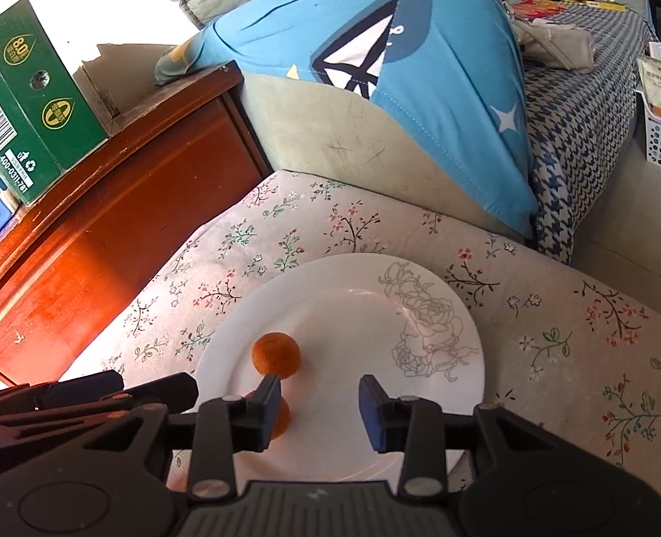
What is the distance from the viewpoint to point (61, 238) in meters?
0.31

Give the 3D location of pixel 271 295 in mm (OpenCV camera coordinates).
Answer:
(-47, 22, 287)

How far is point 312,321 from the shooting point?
264mm

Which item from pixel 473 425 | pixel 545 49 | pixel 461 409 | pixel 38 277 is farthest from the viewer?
pixel 545 49

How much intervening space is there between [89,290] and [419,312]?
36.0 centimetres

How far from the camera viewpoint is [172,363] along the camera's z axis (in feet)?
0.97

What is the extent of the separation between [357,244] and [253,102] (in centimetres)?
22.7

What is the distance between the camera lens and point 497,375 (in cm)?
19.1

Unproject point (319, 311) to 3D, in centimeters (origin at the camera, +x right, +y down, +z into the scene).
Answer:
(-0.8, 3.2, 26.8)

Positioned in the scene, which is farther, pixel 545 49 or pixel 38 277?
pixel 545 49

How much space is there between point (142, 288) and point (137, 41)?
1.836ft

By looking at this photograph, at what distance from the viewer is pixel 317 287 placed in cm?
27.9

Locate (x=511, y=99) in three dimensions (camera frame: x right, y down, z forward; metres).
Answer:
(0.120, -0.114, 0.199)

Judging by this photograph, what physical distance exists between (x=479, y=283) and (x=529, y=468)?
0.638ft

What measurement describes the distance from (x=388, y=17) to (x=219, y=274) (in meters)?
0.28

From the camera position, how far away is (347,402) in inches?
8.32

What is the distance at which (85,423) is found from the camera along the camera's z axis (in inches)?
3.68

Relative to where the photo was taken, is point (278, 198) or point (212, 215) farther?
point (212, 215)

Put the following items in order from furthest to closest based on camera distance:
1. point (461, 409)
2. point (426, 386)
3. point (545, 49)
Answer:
1. point (545, 49)
2. point (426, 386)
3. point (461, 409)

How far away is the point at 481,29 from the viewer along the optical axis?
0.556ft

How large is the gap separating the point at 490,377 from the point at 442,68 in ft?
0.63

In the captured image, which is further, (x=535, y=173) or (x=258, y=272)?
(x=258, y=272)

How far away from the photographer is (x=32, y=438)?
0.07m
